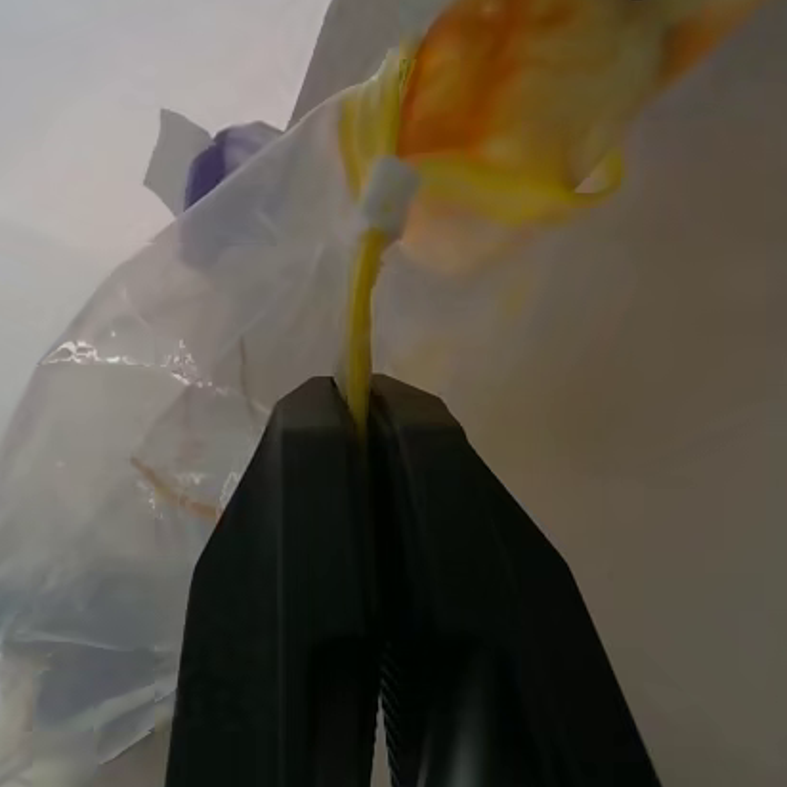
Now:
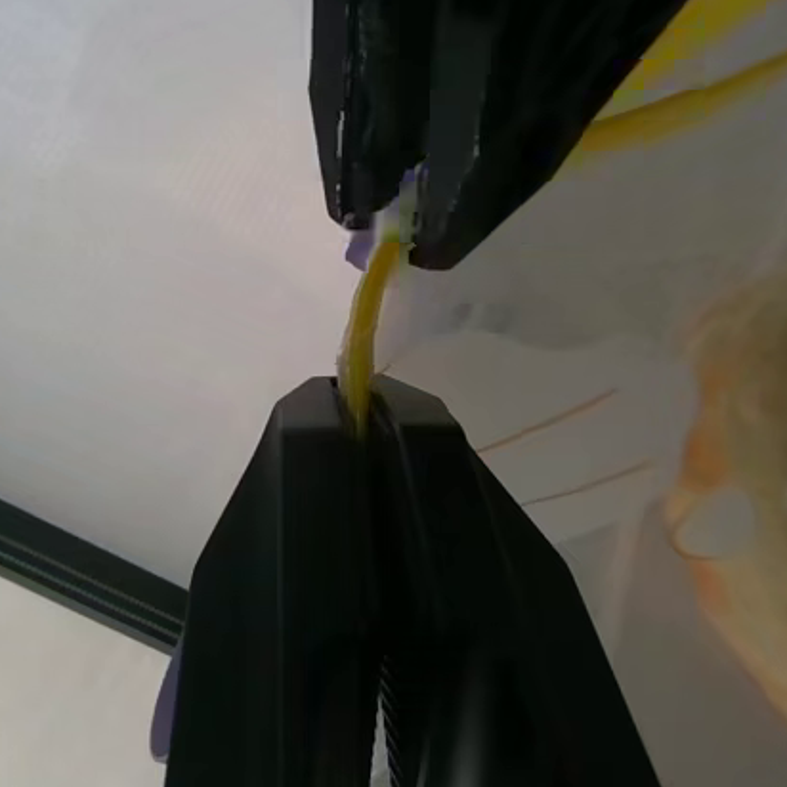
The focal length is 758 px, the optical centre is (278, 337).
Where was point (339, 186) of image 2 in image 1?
moved
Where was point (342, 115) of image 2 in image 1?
moved
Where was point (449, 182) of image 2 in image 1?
moved
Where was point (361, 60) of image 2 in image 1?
moved
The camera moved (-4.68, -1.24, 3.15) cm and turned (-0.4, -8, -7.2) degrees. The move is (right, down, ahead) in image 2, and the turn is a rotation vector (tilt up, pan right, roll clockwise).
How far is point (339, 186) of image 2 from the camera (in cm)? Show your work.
Same point in image 1: it moved, so can't triangulate
Estimated depth ≈ 9.2 cm
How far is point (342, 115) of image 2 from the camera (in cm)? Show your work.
Same point in image 1: it moved, so can't triangulate
Estimated depth ≈ 8.8 cm
